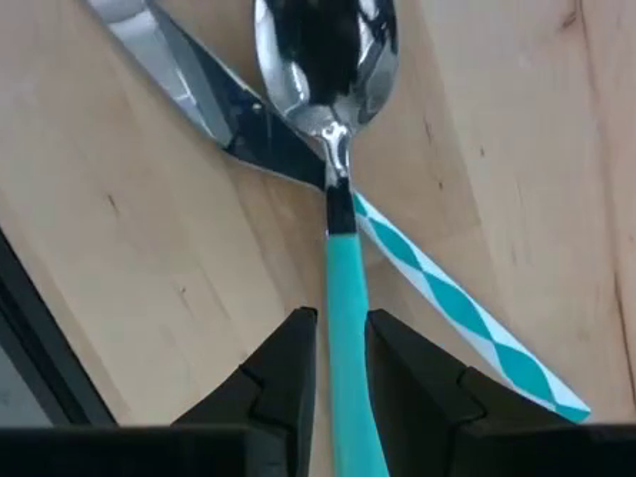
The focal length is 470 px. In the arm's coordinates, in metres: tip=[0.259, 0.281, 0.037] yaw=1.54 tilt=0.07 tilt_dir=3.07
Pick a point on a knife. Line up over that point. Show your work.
Knife: at (393, 243)
Where the gripper would land: (344, 291)
Error right in the picture: about 0.016 m
Error up in the picture: about 0.011 m
Picture right, in the arm's axes = (cos(yaw), sin(yaw)) = (cos(1.54), sin(1.54)) = (0.031, 1.000)
Picture up, in the arm's axes = (-sin(yaw), cos(yaw)) = (-1.000, 0.031)
Move = error right * picture right + error up * picture up = 0.016 * (0.031, 1.000) + 0.011 * (-1.000, 0.031) = (-0.011, 0.016) m
New position = tip + move = (0.259, 0.281) + (-0.011, 0.016) = (0.248, 0.297) m
Distance to move = sqrt((-0.011)^2 + 0.016^2) = 0.019 m
Lined up before the move (within 0.02 m)? 0.019 < 0.02, so yes
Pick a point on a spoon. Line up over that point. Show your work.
Spoon: at (329, 86)
Where the gripper would land: (344, 291)
Error right in the picture: about -0.005 m
Error up in the picture: about 0.056 m
Picture right, in the arm's axes = (cos(yaw), sin(yaw)) = (cos(1.54), sin(1.54)) = (0.031, 1.000)
Picture up, in the arm's axes = (-sin(yaw), cos(yaw)) = (-1.000, 0.031)
Move = error right * picture right + error up * picture up = -0.005 * (0.031, 1.000) + 0.056 * (-1.000, 0.031) = (-0.056, -0.003) m
New position = tip + move = (0.259, 0.281) + (-0.056, -0.003) = (0.203, 0.278) m
Distance to move = sqrt((-0.056)^2 + (-0.003)^2) = 0.056 m
Lined up before the move (within 0.02 m)? 0.056 >= 0.02, so no
